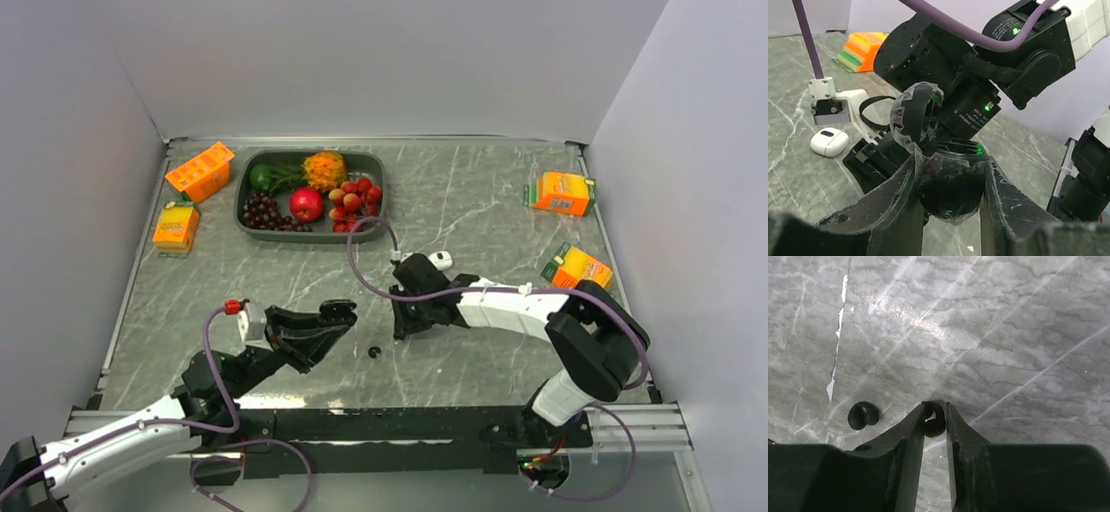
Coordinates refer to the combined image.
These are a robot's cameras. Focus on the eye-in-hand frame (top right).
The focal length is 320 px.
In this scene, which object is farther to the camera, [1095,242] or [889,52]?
[889,52]

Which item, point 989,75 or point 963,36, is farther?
point 989,75

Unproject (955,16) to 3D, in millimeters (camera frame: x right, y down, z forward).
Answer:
(42, -281, 807)

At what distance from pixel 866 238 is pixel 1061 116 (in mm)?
770

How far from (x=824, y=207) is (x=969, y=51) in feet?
0.88

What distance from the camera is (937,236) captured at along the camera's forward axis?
16.08 inches

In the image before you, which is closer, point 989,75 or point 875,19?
point 989,75

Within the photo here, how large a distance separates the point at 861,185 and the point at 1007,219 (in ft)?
0.85

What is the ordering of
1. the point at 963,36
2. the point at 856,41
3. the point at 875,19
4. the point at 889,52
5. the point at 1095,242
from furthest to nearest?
the point at 875,19 → the point at 856,41 → the point at 889,52 → the point at 963,36 → the point at 1095,242

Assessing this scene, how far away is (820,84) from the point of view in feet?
1.00

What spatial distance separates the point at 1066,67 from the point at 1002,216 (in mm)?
237

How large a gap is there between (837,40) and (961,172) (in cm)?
86.0

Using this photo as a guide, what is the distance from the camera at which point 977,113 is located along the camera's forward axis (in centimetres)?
28.9

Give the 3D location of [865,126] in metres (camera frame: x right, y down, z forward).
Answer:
(-0.072, -0.001, 0.323)

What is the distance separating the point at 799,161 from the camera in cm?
45.9

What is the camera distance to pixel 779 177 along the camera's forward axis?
423 millimetres

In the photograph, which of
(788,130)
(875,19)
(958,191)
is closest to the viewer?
(958,191)

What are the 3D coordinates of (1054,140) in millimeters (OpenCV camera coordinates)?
(274, 30, 739)

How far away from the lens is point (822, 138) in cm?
47.7

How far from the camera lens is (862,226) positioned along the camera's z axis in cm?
7.4

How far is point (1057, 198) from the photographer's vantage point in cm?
53.5

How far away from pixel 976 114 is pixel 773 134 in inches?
13.37

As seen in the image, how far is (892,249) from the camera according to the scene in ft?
0.26
